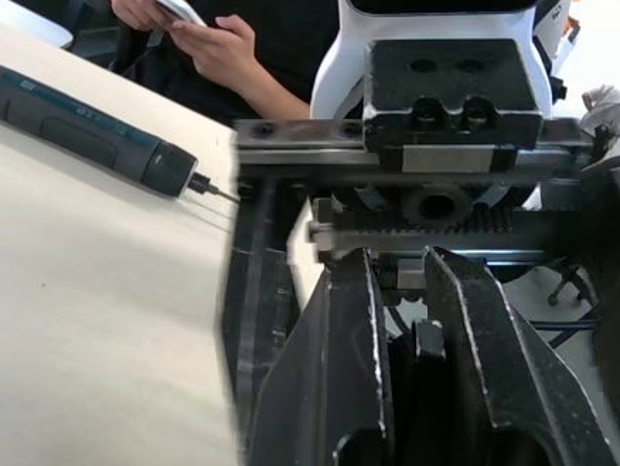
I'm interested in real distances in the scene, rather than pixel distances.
The estimated distance from pixel x=409, y=332 to pixel x=541, y=374 is 1.8 cm.
Pixel x=14, y=208 lies at roughly 34.6 cm from the camera.
The distance of pixel x=44, y=398 from pixel x=353, y=23 is about 21.3 cm.
